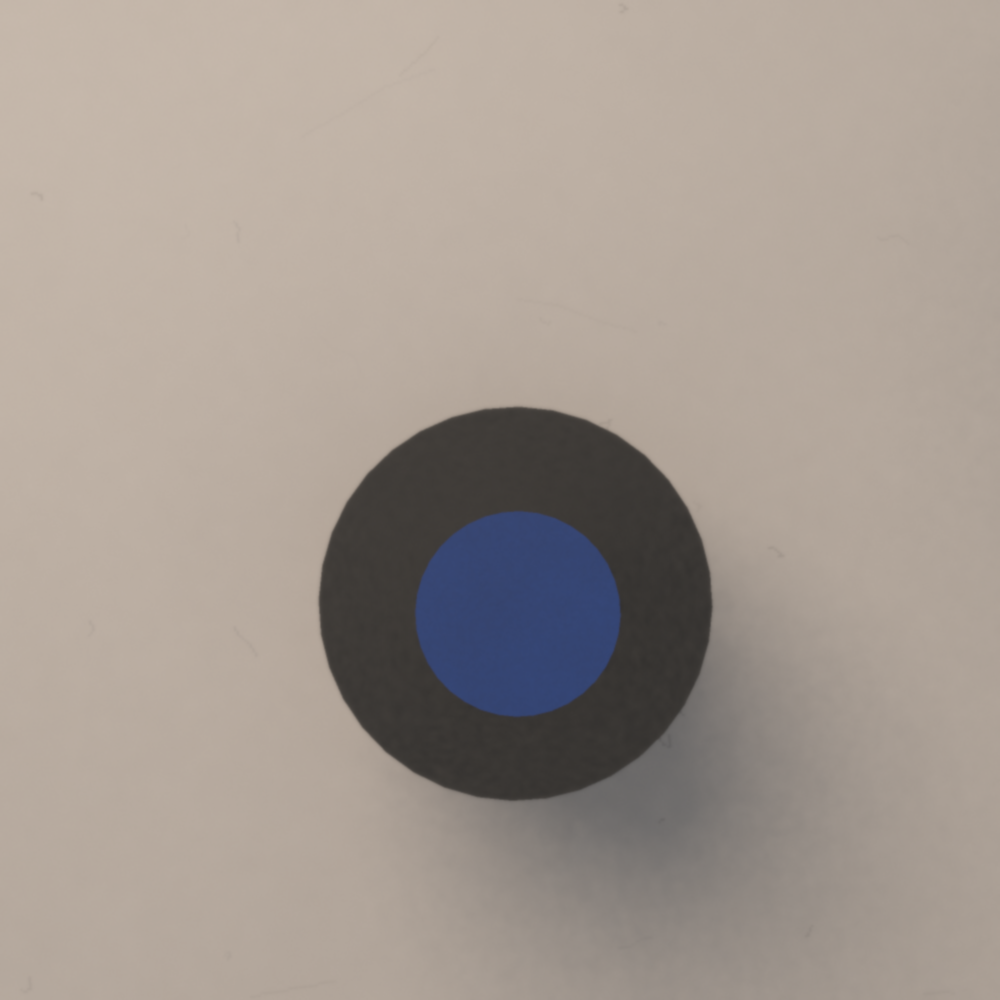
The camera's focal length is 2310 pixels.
**What's the depth to the spot at pixel (293,307), in millimeters?**
It's 519 millimeters away.

**How far into the scene is the bottle at (515,603), counting from the camera, in millimeters?**
Estimated at 338 millimeters.

**Assess if the spot at pixel (377,444) is at a larger distance from the camera than the spot at pixel (385,472). Write 1 for yes and 0 for no.**
1

**Kindly provide the distance between the spot at pixel (431,517) and the bottle at (515,603). I need it in millimeters.**
The distance is about 36 millimeters.

**how far away is the spot at pixel (431,517) from the camera in this shot
I need it in millimeters.**
369 millimeters.

**Find the depth of the spot at pixel (177,200). I need it in millimeters.**
About 520 millimeters.

**What is the distance between the camera and the spot at pixel (525,765), in millimeters?**
I'd estimate 380 millimeters.

**Work out how far the spot at pixel (844,95) is from the camera's viewpoint. I need it in millimeters.**
The camera is 520 millimeters from the spot at pixel (844,95).

